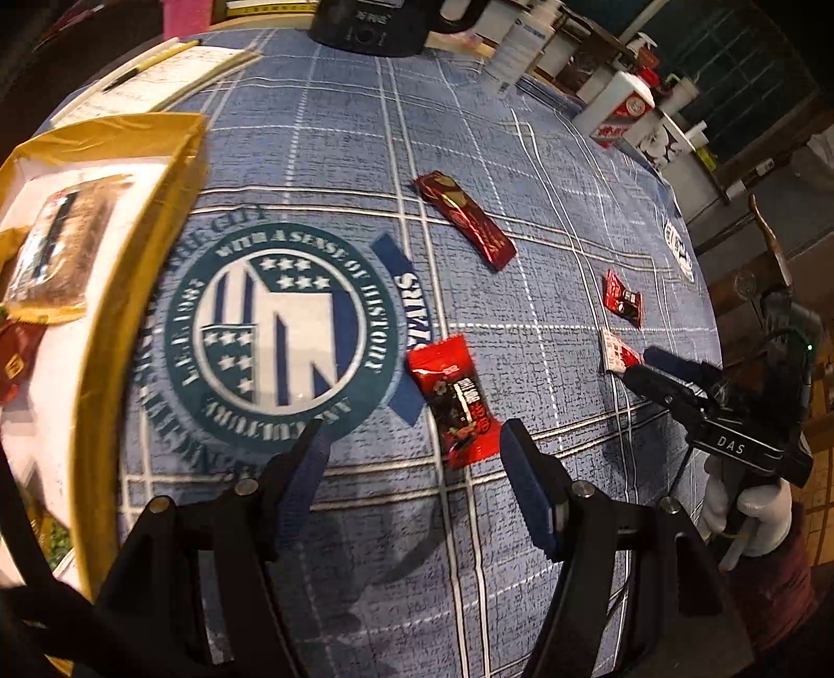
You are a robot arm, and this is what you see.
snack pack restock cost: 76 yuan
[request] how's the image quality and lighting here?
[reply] The table is lit well enough to see, but the background is dark and parts of the image are a bit soft.
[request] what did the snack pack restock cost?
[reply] It cost 76 yuan.
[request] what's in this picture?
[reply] A wrist-style camera view of a gripper over a blue patterned tablecloth with several small wrapped packets, a yellow-edged box on the left and another hand-held gripper on the right.
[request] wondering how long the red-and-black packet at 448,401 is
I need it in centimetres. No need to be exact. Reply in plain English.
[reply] About 6 centimeters.
